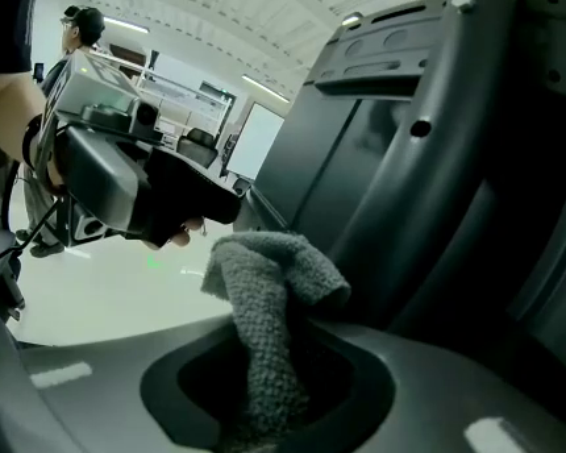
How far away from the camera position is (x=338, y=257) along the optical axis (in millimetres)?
118

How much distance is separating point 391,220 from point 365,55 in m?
0.212

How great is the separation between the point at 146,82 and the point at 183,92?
34.85 inches

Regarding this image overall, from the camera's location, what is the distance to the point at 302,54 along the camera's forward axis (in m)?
2.506

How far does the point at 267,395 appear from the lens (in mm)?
66

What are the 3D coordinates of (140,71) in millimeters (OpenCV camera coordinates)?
(-3030, -3249, 2904)

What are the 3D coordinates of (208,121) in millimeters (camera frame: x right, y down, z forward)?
(-1735, -2437, 4084)

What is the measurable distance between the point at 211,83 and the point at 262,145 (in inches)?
115.44

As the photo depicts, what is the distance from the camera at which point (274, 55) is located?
2706 millimetres

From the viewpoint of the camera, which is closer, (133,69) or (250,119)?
(250,119)

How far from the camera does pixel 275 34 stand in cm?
219.7

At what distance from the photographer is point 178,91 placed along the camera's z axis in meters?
3.544

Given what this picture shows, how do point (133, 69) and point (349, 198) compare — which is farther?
point (133, 69)

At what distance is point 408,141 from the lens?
9.8cm

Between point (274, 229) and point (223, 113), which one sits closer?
point (274, 229)

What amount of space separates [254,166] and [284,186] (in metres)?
2.197

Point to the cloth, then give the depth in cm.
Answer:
(263, 308), 8.7 cm

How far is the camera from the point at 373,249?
4.15 inches
